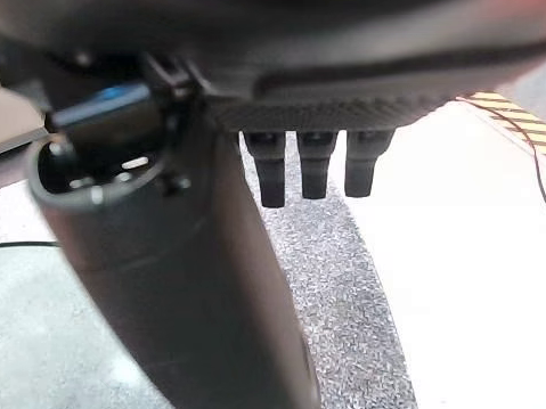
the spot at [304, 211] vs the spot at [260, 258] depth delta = 54.4 cm.
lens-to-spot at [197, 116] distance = 6.2 cm.
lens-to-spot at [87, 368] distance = 54.0 cm.
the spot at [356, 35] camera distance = 5.1 cm.
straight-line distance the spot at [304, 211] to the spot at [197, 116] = 56.2 cm.
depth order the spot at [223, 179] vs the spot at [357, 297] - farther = The spot at [357, 297].
